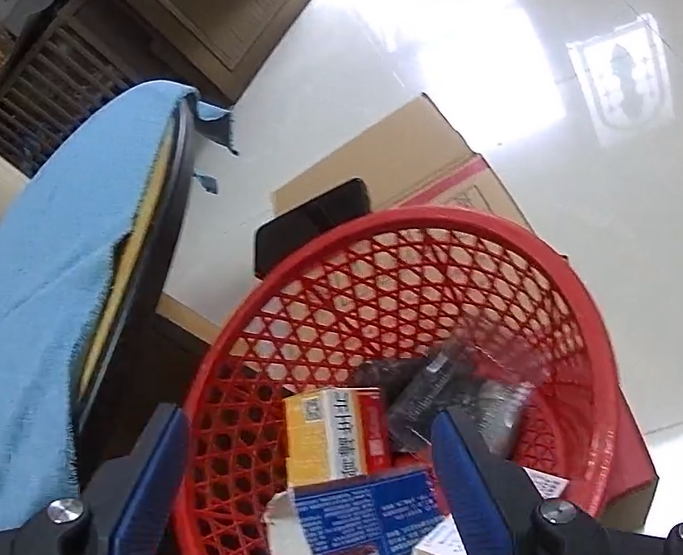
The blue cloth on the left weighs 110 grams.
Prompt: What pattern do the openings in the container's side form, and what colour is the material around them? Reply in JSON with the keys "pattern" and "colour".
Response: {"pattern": "lattice", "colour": "red"}

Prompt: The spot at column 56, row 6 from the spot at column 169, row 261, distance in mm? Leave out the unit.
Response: 2163

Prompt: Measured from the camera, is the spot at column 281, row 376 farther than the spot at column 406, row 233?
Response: yes

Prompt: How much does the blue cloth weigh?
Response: 110 grams

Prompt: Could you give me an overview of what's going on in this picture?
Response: A gripper is reaching over a round red basket that holds a few printed boxes and some plastic-wrapped items. Flattened-looking cardboard and a black object lie beside the basket on a shiny pale tiled floor. On the left, a blue cloth is draped over something with a dark curved edge.

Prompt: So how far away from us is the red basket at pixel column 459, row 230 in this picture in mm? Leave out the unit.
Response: 259

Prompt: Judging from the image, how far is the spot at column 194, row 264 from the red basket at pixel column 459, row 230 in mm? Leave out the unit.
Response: 1334

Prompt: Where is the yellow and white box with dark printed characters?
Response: It is inside the red plastic basket, next to some clear plastic packaging.

